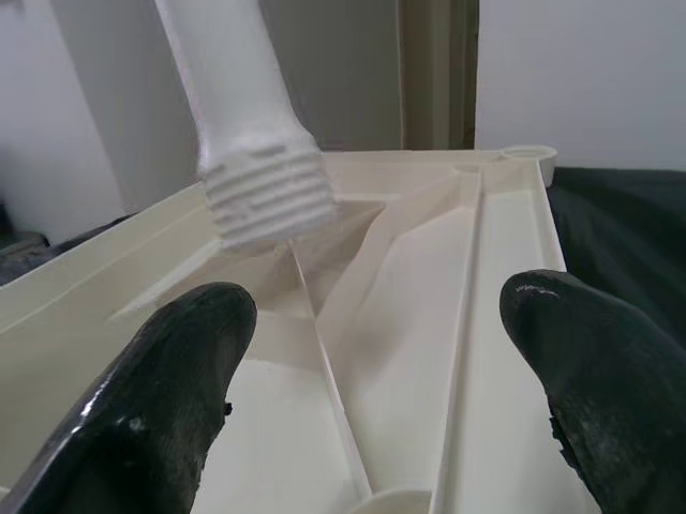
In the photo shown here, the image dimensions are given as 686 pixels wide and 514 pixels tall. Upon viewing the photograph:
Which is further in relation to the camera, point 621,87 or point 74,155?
point 74,155

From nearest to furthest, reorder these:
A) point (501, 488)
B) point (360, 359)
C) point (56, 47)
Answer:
point (501, 488), point (360, 359), point (56, 47)

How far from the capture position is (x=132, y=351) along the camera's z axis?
0.219 ft

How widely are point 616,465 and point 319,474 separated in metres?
0.089

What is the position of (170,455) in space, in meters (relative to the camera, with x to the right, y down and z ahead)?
(-0.025, 0.030, 0.063)

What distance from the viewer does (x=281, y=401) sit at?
0.162 meters

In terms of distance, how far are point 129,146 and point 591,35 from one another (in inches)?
33.39

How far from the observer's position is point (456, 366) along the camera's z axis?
164 millimetres

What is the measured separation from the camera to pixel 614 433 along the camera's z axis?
65 millimetres

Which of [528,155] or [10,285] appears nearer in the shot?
[10,285]

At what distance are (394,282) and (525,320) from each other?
0.515ft

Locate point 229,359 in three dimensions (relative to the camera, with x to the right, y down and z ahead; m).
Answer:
(-0.022, 0.021, 0.085)

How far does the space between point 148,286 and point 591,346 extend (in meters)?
0.268

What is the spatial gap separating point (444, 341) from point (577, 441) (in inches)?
4.43

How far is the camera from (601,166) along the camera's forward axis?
40.8 centimetres

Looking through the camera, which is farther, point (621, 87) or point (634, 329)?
point (621, 87)

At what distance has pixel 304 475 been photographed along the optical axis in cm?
13.1

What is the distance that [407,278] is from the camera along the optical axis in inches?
9.76

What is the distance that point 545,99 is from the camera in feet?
1.373

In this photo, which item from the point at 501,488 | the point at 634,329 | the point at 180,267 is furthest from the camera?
the point at 180,267

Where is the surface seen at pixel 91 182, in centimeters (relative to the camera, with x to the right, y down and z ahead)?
(-51.6, -13.6, 88.5)

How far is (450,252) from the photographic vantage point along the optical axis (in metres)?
0.275

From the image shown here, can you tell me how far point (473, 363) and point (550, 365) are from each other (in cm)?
8.4
